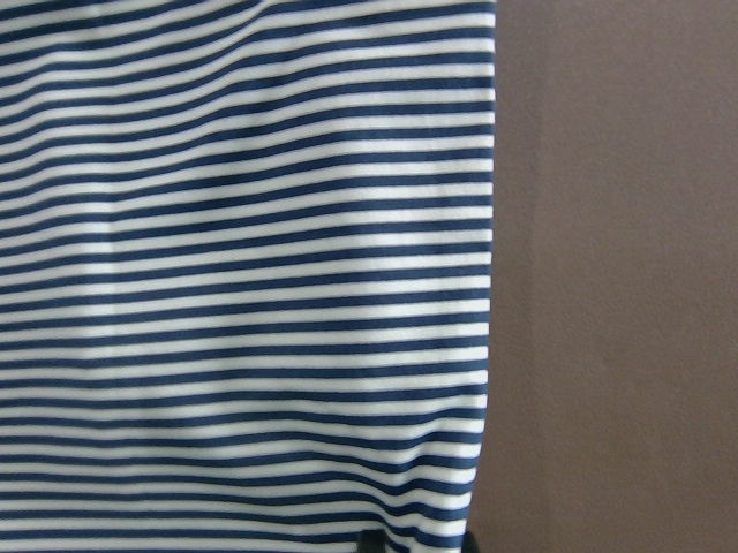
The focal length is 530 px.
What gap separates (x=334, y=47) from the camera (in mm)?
148

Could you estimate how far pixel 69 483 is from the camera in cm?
15.9

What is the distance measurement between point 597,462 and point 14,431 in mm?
172

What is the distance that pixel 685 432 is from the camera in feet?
0.479

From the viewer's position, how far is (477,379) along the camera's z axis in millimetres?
144

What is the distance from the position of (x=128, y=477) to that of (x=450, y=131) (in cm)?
13.6

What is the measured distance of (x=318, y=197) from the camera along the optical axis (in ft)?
0.487

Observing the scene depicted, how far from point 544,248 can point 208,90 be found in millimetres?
108

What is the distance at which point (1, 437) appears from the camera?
0.528 feet

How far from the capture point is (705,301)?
0.476 ft

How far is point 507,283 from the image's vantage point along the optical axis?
0.502 feet

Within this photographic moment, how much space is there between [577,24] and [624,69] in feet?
0.060

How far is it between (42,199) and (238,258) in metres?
0.064

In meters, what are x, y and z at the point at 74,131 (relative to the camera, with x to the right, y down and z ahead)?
(-0.090, -0.044, 0.163)

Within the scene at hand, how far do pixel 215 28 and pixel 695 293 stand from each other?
0.155 meters

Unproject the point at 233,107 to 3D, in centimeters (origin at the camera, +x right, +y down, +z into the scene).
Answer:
(-4.0, -4.9, 15.5)

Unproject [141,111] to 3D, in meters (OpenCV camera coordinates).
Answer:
(-0.069, -0.050, 0.162)

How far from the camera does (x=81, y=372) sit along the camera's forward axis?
156mm
